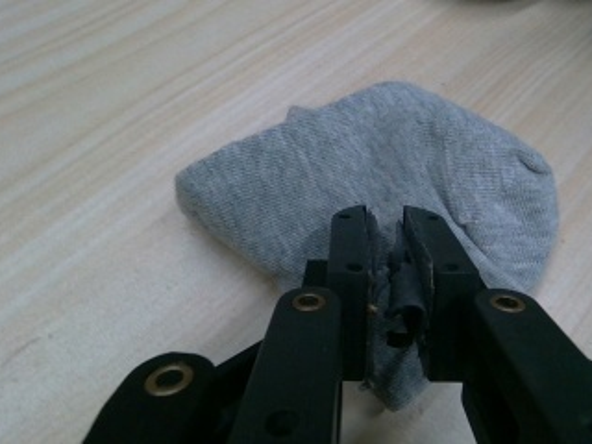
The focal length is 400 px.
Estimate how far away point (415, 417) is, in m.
0.10
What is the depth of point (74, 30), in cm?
14.7
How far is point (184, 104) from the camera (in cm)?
13.7
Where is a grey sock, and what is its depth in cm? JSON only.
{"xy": [391, 148], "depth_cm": 10.5}
